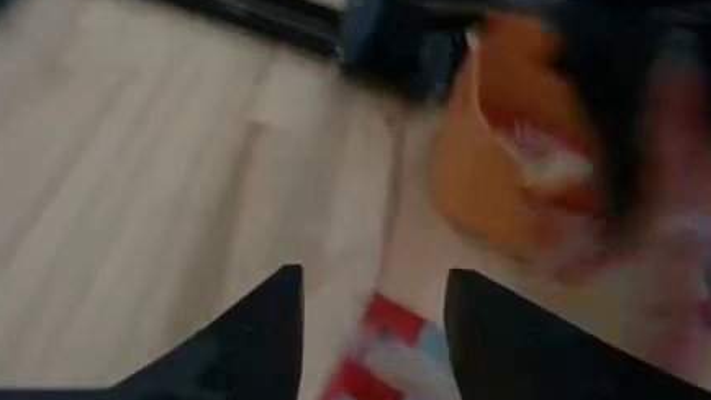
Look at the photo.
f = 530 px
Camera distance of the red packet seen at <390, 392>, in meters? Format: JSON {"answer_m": 0.362}
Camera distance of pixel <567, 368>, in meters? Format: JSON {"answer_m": 0.067}
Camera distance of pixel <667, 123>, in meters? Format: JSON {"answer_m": 0.181}
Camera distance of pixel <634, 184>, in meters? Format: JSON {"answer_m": 0.191}
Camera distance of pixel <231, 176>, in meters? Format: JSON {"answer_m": 0.439}
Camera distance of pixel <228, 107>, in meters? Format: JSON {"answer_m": 0.482}
